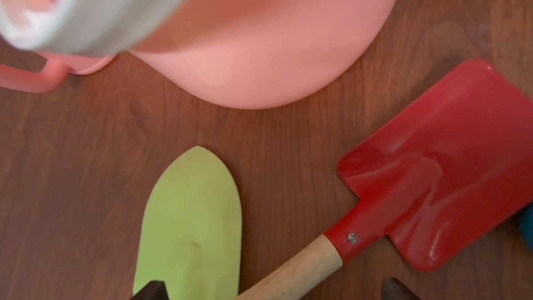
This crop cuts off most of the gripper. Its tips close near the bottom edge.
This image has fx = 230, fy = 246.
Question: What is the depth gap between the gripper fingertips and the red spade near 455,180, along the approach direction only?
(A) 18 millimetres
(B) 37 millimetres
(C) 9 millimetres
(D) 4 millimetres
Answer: B

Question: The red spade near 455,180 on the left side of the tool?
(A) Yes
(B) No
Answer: B

